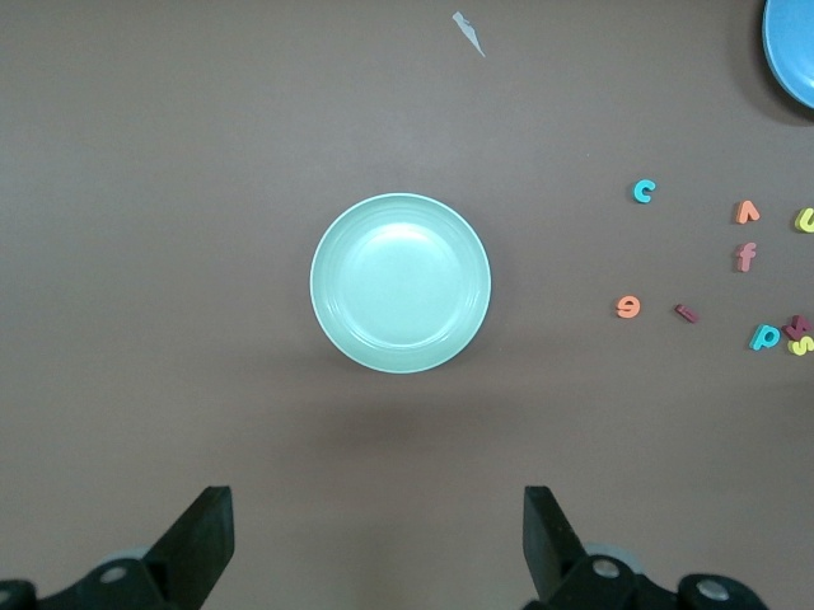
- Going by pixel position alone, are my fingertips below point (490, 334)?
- Yes.
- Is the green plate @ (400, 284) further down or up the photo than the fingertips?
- In the photo, the green plate @ (400, 284) appears further up.
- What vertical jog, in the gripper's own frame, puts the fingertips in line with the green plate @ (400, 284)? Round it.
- You'd move 0.06 meters up.
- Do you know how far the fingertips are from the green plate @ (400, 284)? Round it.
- I estimate 0.40 meters.
